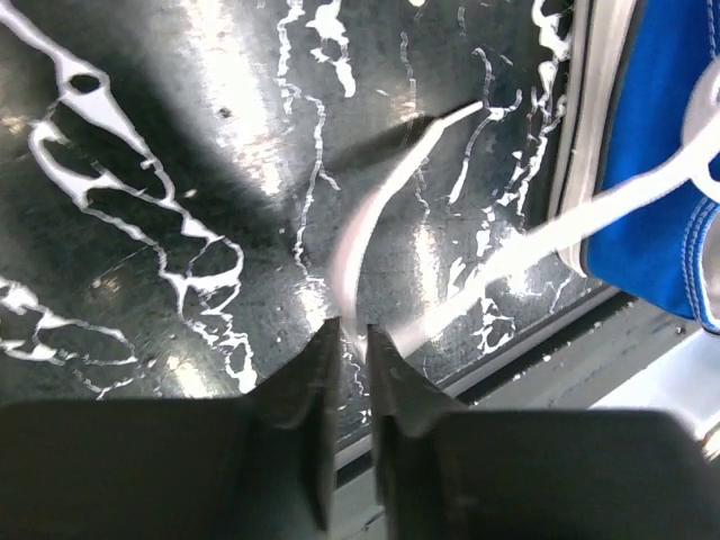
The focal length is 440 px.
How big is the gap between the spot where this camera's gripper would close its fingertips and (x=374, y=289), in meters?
0.044

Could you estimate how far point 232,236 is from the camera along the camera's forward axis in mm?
146

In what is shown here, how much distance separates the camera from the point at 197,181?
13.1 cm

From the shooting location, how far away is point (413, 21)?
13.7cm

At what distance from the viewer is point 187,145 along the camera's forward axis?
0.408 feet

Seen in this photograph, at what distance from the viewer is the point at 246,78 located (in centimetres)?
12.2

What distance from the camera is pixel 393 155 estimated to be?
16.0cm

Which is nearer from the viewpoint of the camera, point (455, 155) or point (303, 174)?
point (303, 174)

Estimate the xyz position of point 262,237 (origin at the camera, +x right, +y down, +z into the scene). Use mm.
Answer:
(-34, -12, 152)

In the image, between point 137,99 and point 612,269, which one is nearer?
point 137,99

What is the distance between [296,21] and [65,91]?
62 mm

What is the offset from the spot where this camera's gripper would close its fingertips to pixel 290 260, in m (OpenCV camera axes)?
(-0.024, -0.024, 0.013)

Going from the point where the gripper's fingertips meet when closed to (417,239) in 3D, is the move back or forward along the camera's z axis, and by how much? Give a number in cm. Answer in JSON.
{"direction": "forward", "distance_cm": 3.9}

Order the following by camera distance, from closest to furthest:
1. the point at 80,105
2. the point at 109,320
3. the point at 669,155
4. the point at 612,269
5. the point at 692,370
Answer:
the point at 80,105 < the point at 109,320 < the point at 669,155 < the point at 612,269 < the point at 692,370

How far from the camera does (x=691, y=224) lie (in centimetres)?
17.0

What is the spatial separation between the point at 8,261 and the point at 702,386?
736 mm

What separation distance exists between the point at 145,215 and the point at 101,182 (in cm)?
1.4

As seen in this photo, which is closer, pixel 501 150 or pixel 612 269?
pixel 501 150

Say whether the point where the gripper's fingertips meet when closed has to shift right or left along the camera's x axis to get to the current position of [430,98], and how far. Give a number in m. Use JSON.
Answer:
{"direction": "right", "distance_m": 0.026}

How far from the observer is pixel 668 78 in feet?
0.504

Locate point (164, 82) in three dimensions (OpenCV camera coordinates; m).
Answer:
(-0.051, -0.050, 0.114)

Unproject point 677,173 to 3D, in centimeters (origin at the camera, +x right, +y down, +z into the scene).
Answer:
(12.0, -3.8, 16.4)

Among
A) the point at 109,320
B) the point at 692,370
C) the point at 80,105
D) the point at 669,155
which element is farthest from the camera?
the point at 692,370

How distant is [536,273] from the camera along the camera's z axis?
0.247m

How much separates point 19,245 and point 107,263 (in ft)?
0.071

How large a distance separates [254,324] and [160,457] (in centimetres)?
13.0

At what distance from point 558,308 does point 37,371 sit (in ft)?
0.891
